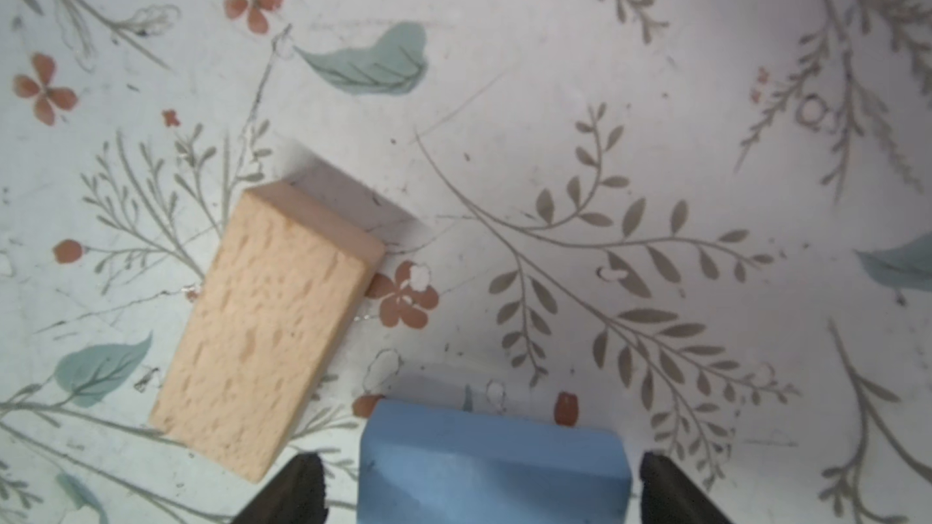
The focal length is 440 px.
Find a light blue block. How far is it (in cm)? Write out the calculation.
Position in the image: (484, 491)
Endpoints: (361, 468), (624, 513)
Apparent size = √((624 - 361)² + (513 - 468)²) = 267 px
Real size ≈ 5.9 cm
Depth = focal length × real size / apparent size = 440 × 5.9 / 267 = 9.7 cm
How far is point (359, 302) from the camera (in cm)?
9.9
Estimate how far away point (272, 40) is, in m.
0.095
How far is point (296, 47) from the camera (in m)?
0.095
